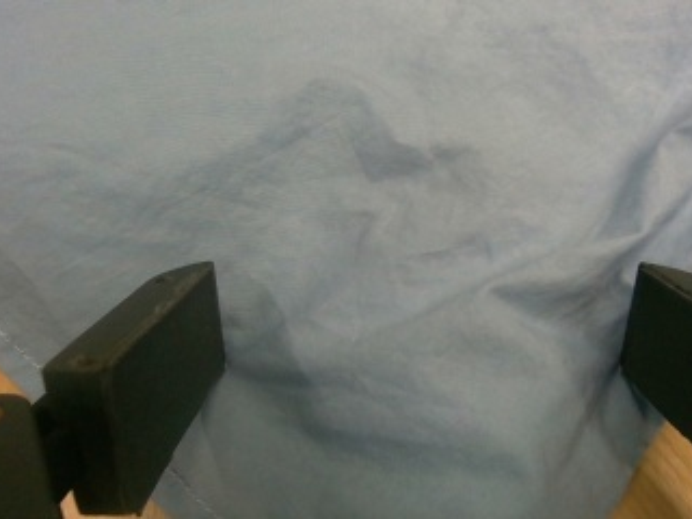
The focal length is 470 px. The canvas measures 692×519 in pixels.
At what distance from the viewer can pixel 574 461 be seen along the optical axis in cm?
9.4

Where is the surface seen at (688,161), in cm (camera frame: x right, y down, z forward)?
(8.5, -2.5, 11.0)

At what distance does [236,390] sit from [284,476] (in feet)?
0.061

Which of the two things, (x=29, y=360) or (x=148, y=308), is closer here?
(x=148, y=308)

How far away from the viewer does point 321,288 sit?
0.323 ft

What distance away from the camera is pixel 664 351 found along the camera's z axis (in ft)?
0.251

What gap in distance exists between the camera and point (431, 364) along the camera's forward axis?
90 millimetres

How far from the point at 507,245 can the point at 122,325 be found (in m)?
0.076

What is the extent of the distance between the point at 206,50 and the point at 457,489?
0.141 metres

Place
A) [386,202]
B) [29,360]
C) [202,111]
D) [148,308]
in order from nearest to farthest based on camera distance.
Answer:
[148,308] → [29,360] → [386,202] → [202,111]

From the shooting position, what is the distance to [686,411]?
2.84 inches

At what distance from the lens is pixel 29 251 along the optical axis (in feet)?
0.392

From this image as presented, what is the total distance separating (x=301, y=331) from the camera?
0.094 metres

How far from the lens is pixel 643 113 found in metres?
0.123

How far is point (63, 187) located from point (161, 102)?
0.035m

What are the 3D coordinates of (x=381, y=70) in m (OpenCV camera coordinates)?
(0.011, -0.058, 0.143)

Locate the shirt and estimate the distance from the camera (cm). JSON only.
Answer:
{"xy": [388, 182], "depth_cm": 12.7}

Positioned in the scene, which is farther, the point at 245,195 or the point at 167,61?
the point at 167,61
